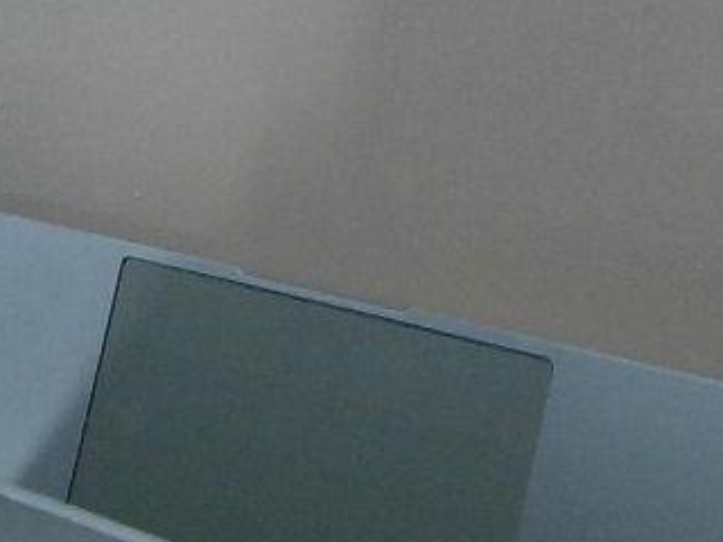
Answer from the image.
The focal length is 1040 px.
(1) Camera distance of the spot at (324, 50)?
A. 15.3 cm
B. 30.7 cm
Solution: B.
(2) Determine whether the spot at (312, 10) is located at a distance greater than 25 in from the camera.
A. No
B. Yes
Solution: A.
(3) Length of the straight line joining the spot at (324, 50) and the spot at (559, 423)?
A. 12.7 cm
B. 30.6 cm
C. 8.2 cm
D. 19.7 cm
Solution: A.
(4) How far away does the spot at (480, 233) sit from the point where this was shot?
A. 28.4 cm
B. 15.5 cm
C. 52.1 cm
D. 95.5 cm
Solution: A.
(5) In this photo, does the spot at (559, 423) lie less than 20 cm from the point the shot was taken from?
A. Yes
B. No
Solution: B.
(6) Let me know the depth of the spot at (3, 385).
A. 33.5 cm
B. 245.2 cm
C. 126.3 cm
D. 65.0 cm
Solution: A.
